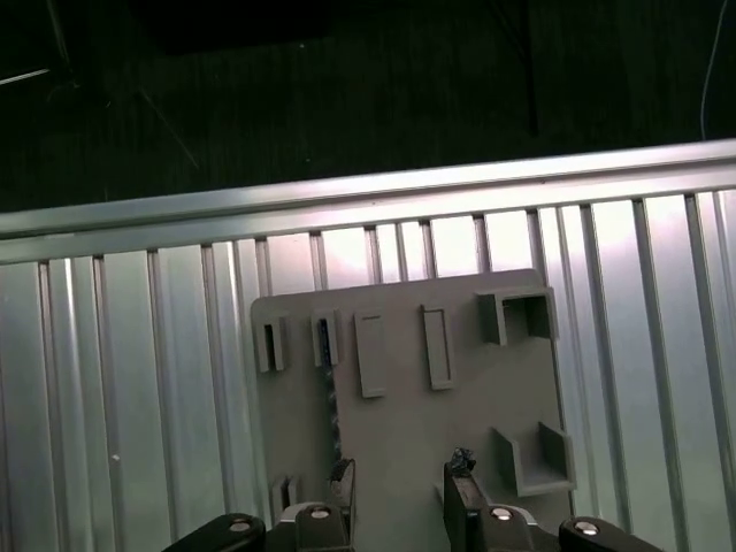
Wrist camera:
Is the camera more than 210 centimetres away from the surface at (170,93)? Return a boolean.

False

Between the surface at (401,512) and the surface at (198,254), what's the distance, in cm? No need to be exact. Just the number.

23

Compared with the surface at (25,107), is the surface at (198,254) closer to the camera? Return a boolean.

True

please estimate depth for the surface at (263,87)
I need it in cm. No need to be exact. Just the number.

113

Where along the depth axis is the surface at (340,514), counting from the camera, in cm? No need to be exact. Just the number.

11

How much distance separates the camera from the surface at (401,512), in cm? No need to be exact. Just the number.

32

